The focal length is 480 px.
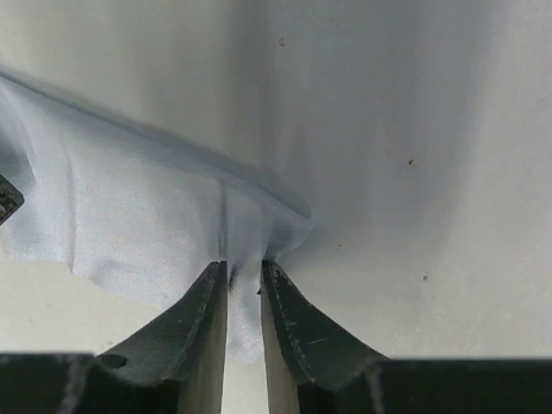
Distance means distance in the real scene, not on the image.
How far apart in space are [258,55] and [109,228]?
0.289ft

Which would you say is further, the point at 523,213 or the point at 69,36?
the point at 69,36

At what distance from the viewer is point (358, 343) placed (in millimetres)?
85

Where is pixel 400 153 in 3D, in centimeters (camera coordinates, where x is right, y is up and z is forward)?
(3.0, 1.3, 11.8)

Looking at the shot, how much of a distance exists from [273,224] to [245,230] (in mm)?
10

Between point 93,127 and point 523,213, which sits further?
point 93,127

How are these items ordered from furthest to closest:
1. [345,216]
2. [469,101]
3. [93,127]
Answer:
[93,127] → [345,216] → [469,101]

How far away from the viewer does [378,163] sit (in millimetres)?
122

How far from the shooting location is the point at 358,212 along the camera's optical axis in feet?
0.427

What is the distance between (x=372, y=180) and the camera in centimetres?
12.4

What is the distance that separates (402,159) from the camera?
119 mm

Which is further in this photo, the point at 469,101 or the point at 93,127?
the point at 93,127

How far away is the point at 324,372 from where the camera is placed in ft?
0.226

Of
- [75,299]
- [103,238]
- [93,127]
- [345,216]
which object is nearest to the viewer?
[345,216]

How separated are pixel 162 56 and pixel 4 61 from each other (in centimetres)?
6.5

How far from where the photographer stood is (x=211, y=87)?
0.131m

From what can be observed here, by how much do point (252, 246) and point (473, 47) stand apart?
8.0cm

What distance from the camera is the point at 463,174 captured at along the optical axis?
0.376ft

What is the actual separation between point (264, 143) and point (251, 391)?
0.102 meters

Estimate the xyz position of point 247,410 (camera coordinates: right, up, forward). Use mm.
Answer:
(-11, -82, 189)

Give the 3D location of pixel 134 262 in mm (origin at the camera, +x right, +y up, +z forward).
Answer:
(-53, -21, 175)

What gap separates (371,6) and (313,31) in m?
0.014

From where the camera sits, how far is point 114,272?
0.182 meters
